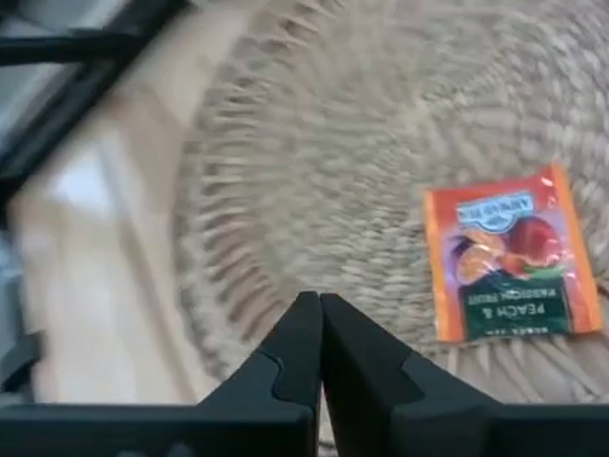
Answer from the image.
Q1. Not the pixel distance, the real one: how far is pixel (567,33) from pixel (195,255), in millimetres?
A1. It's about 252 millimeters.

Q2. Distance of pixel (164,313) from the lens, in millimetres?
A2. Approximately 320 millimeters.

Q3. When you look at this picture and think about how far things are from the camera, which would you say is nearer, pixel (319,212) or pixel (86,125)?
A3. The nearer one is pixel (319,212).

Q4. Give an estimate of the distance between pixel (319,212) and pixel (164,313). Use millimetres.
A4. Estimated: 134 millimeters.

Q5. Compute the depth of pixel (567,33) in camera coordinates. Use millimetres.
A5. 245 millimeters.

Q6. What depth would a depth sensor at the camera report for pixel (241,191), in millimetres?
A6. Depth: 319 millimeters.

